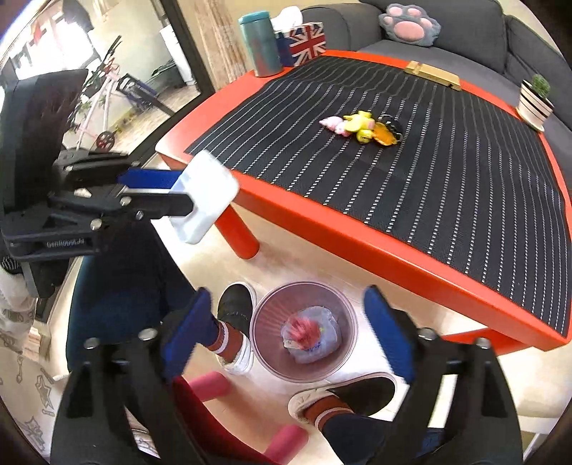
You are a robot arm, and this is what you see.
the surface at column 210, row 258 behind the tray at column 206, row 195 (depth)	62.3 centimetres
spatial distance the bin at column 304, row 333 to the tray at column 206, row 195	50.0 centimetres
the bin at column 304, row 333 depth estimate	53.4 centimetres
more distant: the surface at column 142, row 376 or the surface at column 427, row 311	the surface at column 427, row 311
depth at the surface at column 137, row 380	4.5 centimetres
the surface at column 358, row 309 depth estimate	57.4 centimetres
